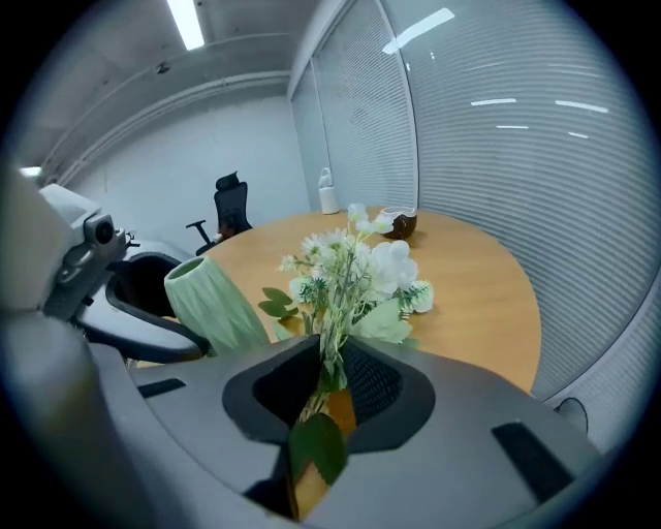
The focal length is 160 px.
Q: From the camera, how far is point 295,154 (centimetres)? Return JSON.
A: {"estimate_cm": 223.7}
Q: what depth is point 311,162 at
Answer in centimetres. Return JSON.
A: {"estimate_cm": 192.4}
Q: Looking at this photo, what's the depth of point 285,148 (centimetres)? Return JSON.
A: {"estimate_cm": 215.2}
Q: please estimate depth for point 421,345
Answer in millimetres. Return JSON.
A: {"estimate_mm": 136}
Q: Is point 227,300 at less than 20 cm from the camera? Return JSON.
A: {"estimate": true}
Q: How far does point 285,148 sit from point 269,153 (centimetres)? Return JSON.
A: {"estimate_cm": 27.8}
